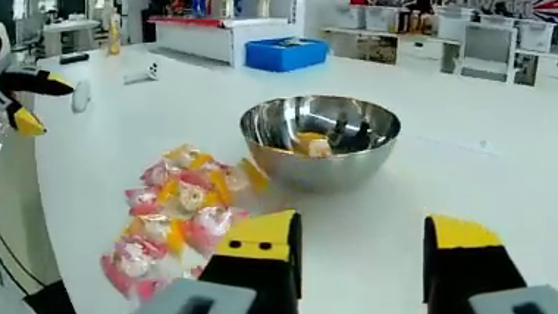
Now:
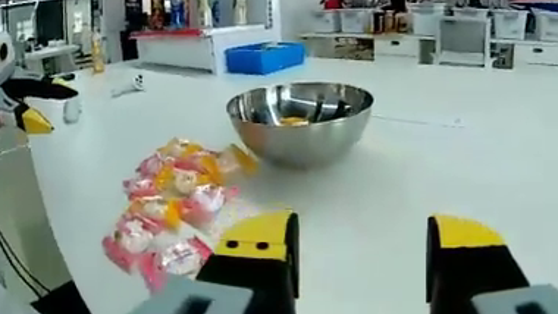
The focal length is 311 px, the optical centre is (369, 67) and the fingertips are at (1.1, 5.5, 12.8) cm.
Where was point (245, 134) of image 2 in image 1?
[259, 155]
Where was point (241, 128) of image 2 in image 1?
[255, 149]
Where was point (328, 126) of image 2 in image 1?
[351, 158]
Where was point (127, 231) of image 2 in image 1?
[126, 255]
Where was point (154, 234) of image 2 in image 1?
[156, 259]
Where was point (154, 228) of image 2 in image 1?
[156, 253]
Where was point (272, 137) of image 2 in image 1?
[287, 162]
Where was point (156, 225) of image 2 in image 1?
[157, 250]
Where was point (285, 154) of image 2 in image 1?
[300, 178]
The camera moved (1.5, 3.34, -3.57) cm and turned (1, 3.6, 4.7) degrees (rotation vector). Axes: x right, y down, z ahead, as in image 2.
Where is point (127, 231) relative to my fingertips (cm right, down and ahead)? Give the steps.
Same point in image 1: (126, 255)
Lens distortion: too large to triangulate
Depth ~ 19.1 cm
Right of the camera ~ -22.7 cm
Down from the camera ~ 15.3 cm
Offset = (right, down, depth) - fingertips = (-22.7, 15.3, 19.1) - (1.1, 5.5, 12.8) = (-23.8, 9.8, 6.3) cm
Would closing now pinch that exact spot? no
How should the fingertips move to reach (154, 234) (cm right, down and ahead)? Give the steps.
Same point in image 1: (156, 259)
Lens distortion: too large to triangulate
Depth ~ 21.2 cm
Right of the camera ~ -20.7 cm
Down from the camera ~ 16.1 cm
Offset = (right, down, depth) - fingertips = (-20.7, 16.1, 21.2) - (1.1, 5.5, 12.8) = (-21.8, 10.6, 8.4) cm
Would closing now pinch that exact spot? no
